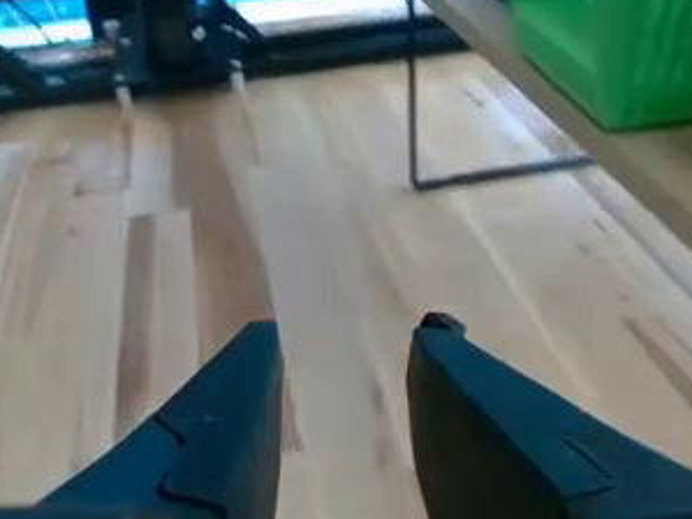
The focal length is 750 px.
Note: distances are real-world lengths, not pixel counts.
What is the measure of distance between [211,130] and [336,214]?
0.178 m

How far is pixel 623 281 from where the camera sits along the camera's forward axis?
446mm

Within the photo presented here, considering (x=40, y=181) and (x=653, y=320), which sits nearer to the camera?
(x=653, y=320)

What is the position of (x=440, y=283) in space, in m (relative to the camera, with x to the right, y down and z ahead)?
(0.054, 0.014, 0.448)

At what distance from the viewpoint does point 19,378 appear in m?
0.389

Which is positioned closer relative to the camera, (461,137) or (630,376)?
(630,376)

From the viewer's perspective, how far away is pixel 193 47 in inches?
27.30

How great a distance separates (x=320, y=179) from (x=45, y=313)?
0.221m

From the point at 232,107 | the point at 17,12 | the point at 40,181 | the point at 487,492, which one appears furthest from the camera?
the point at 17,12

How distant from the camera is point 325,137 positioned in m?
0.610

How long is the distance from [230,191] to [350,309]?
0.545 ft

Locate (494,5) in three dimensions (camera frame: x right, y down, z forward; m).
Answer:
(0.079, -0.137, 0.407)

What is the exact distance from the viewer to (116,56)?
0.701m

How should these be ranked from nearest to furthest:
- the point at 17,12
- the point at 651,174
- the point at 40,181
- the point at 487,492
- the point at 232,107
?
the point at 487,492 → the point at 651,174 → the point at 40,181 → the point at 232,107 → the point at 17,12

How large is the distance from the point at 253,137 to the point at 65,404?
30.5 cm

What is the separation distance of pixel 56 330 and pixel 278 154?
0.783 ft

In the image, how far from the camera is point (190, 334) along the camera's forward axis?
1.366ft

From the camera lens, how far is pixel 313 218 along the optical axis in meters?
0.510

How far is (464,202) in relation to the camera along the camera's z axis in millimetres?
521

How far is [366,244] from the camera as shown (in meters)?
0.485

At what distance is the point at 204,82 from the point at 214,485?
685 mm

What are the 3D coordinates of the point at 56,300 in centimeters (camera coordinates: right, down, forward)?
(-17.7, 2.5, 44.5)

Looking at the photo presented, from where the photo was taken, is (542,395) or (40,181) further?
(40,181)
